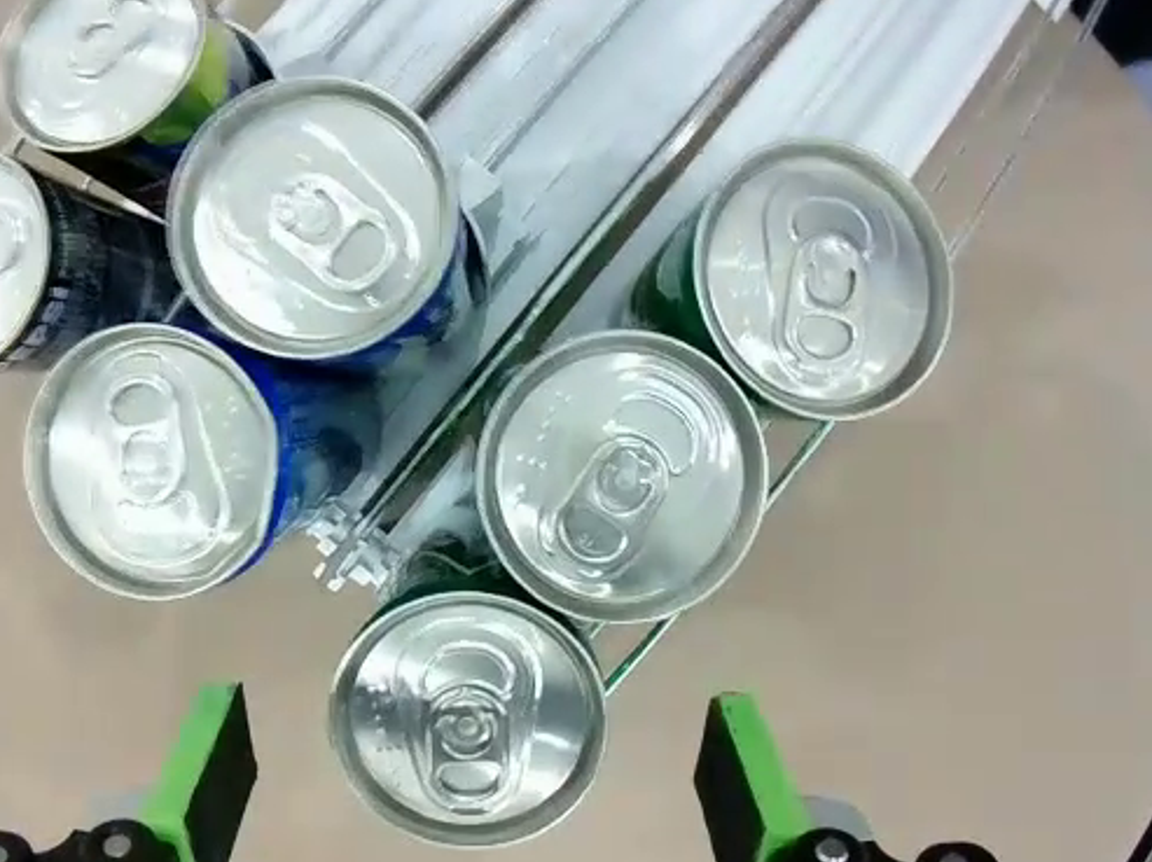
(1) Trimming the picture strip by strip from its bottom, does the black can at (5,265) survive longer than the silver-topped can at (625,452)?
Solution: yes
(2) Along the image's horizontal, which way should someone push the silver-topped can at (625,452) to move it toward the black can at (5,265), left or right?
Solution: left
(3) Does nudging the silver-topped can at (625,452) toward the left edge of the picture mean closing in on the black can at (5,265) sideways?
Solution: yes
